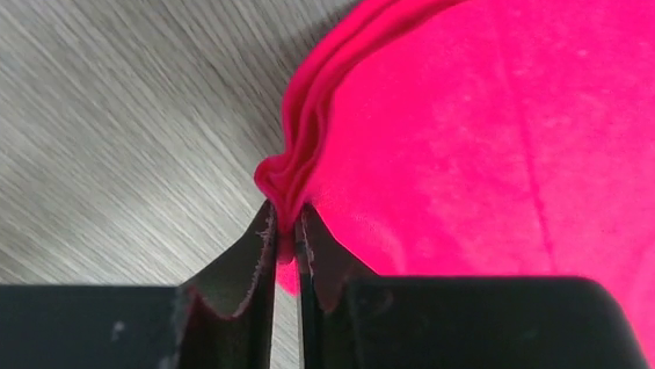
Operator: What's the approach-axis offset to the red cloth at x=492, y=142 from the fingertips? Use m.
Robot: 0.049
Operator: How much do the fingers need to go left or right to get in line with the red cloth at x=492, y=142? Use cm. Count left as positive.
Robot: -8.8
